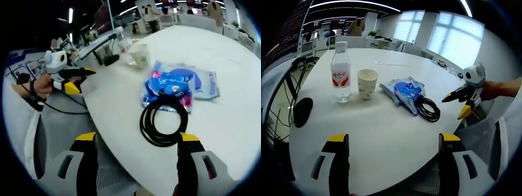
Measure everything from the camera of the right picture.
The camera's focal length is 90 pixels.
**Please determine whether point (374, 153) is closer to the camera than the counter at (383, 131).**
Yep.

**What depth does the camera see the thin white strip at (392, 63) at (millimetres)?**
About 616 millimetres.

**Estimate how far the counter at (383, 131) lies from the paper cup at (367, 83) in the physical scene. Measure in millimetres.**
roughly 130 millimetres

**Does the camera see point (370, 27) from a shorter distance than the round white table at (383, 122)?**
Nope.

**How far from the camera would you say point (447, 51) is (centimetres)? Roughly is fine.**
Somewhere near 205 centimetres.

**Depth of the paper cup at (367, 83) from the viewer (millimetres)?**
About 223 millimetres.

